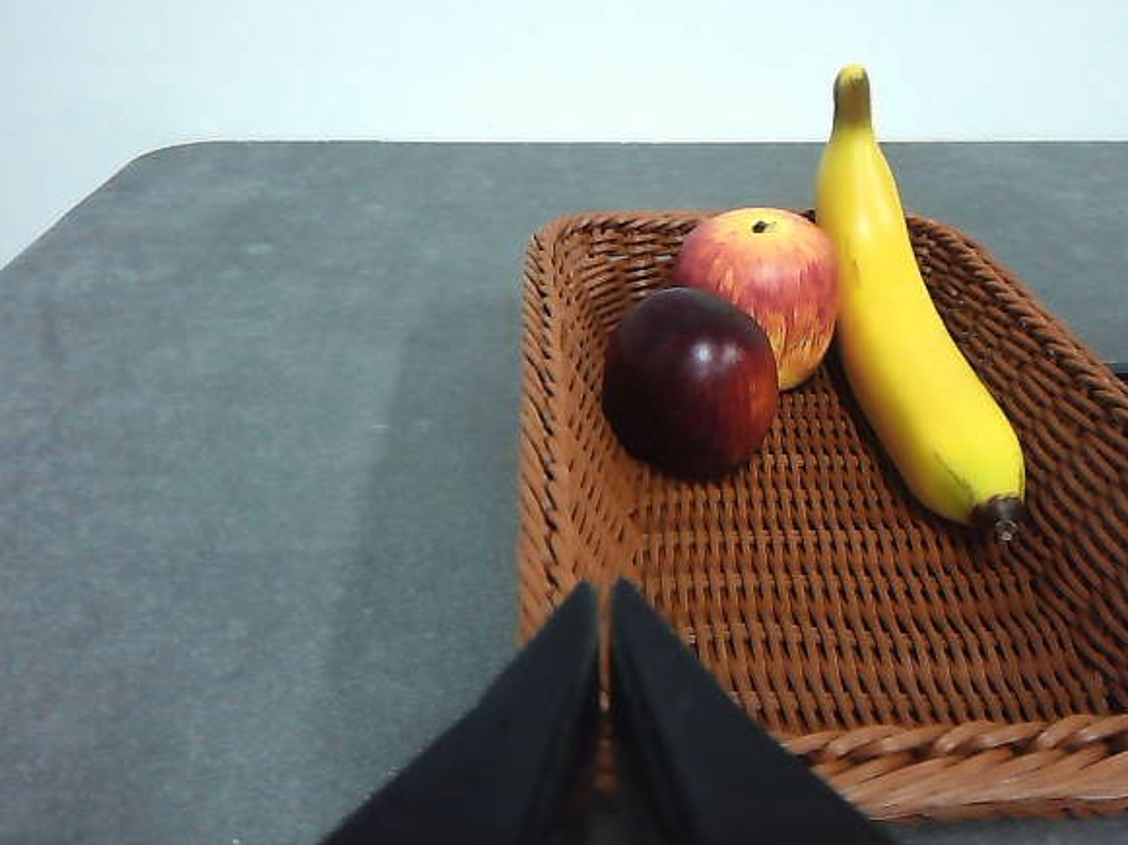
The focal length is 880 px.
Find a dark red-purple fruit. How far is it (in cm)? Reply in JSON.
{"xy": [690, 377], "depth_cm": 29.4}
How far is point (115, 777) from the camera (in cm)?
22.9
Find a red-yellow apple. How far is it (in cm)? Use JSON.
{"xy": [760, 282], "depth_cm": 33.5}
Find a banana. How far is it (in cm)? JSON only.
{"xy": [907, 344], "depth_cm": 33.0}
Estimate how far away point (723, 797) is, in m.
0.073
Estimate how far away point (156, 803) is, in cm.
22.4
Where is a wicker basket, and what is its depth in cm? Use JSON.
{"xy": [826, 607], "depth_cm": 27.5}
